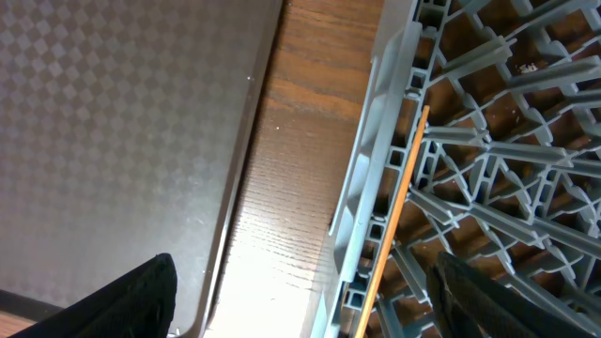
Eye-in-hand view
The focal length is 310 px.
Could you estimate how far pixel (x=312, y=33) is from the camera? 27 centimeters
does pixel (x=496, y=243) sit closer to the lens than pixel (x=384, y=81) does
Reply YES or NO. NO
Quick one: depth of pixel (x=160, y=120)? 29 centimeters
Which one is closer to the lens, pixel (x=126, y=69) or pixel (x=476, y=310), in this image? pixel (x=476, y=310)
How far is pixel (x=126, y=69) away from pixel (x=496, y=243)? 37 centimeters
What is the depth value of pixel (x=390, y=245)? 27 centimeters
